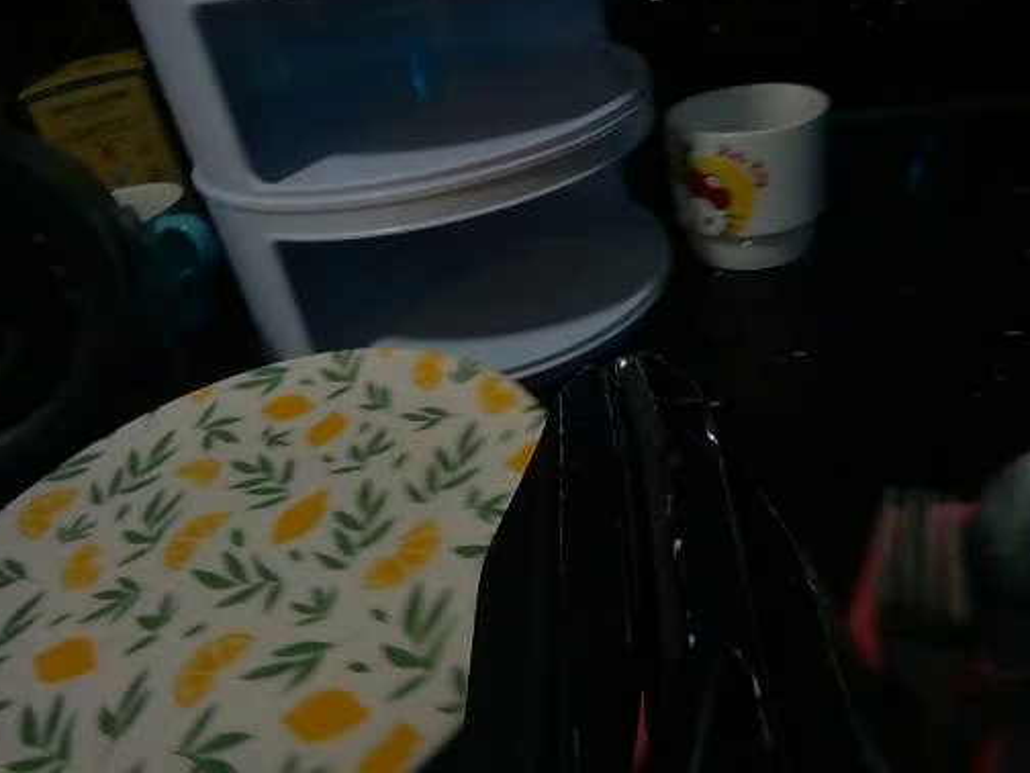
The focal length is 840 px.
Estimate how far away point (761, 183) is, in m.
0.423
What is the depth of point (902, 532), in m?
0.246
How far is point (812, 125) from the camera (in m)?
0.417
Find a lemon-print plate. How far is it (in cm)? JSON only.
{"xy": [236, 587], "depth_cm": 22.7}
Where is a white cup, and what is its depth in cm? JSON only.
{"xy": [748, 140], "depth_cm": 41.3}
